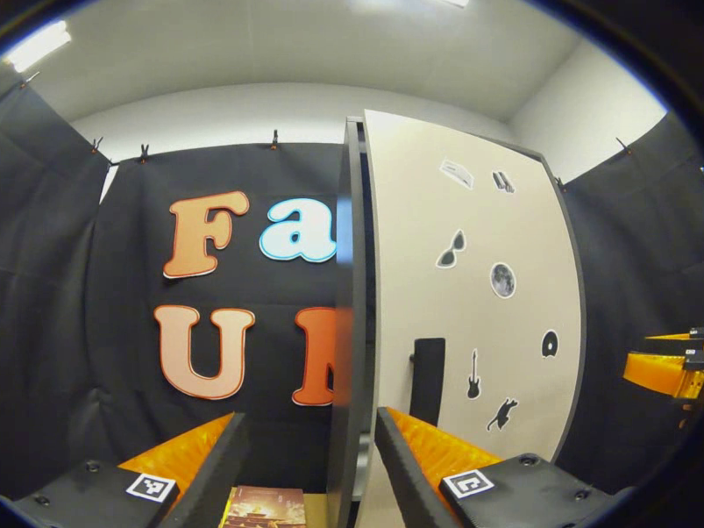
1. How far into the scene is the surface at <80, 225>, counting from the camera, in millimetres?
roughly 610 millimetres
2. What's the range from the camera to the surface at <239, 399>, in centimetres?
roughly 64.5 centimetres
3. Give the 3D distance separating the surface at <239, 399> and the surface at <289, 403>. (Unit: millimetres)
roughly 143 millimetres
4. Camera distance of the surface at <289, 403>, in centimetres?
roughly 66.1 centimetres
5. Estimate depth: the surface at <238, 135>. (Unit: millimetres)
roughly 1149 millimetres
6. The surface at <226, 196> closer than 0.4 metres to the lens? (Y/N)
N
